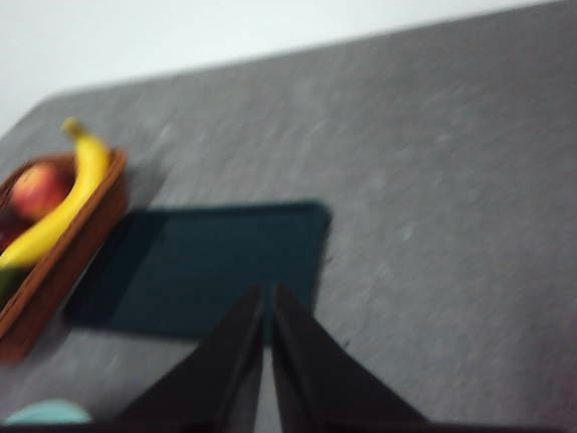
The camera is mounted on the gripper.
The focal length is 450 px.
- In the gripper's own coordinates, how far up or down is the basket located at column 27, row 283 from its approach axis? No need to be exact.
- It's 17 centimeters down.
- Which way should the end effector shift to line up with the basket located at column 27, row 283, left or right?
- Left, that's it.
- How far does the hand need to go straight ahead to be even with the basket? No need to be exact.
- Around 27 centimeters forward.
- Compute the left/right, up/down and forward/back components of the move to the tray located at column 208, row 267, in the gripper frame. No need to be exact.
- It's 6 centimeters left, 17 centimeters down and 29 centimeters forward in the gripper's frame.
